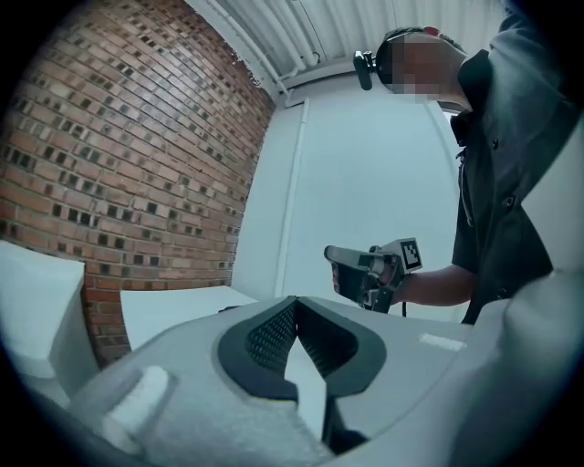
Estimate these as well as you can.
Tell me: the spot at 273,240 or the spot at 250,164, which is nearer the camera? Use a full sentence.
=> Looking at the spot at 273,240 and the spot at 250,164, the camera sits closer to the spot at 273,240.
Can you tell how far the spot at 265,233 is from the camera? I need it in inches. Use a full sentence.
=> The distance between the lens and the spot at 265,233 is 33 in.
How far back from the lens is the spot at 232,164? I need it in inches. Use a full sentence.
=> The range from the camera to the spot at 232,164 is 32 in.
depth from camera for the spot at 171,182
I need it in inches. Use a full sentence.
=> The spot at 171,182 has a depth from the camera of 20 in.
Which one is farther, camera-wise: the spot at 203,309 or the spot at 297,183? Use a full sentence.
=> Between the spot at 203,309 and the spot at 297,183, the more distant from the lens is the spot at 297,183.
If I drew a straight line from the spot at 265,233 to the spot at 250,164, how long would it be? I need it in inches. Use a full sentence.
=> The spot at 265,233 and the spot at 250,164 sit about 22 in from each other.
